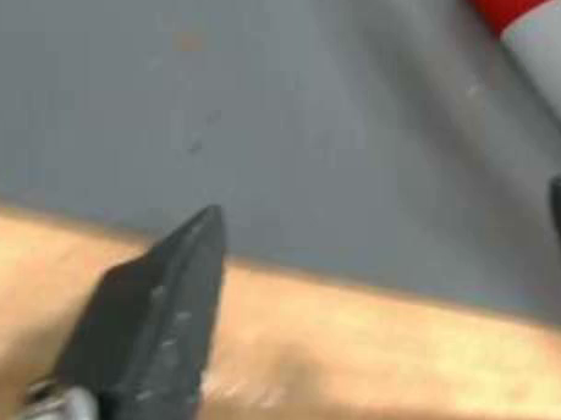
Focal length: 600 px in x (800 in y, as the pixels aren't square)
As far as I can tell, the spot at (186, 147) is seventeen centimetres from the camera.
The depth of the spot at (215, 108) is nineteen centimetres.
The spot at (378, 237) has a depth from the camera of twenty centimetres.
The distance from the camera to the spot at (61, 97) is sixteen centimetres.
